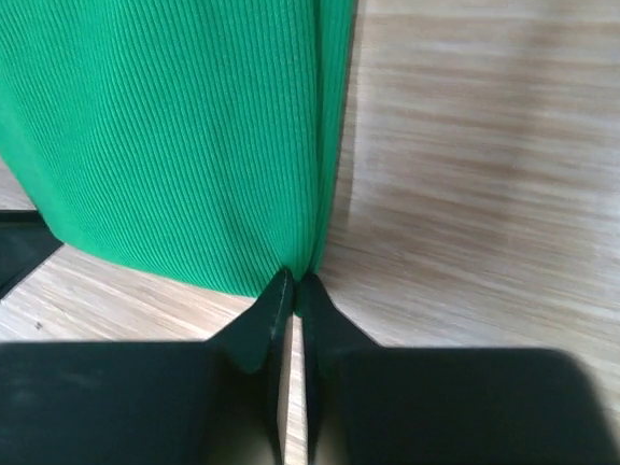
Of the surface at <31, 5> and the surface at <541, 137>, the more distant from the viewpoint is the surface at <31, 5>.
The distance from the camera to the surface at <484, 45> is 0.09 meters.
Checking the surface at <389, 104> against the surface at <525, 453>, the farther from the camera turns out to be the surface at <389, 104>.
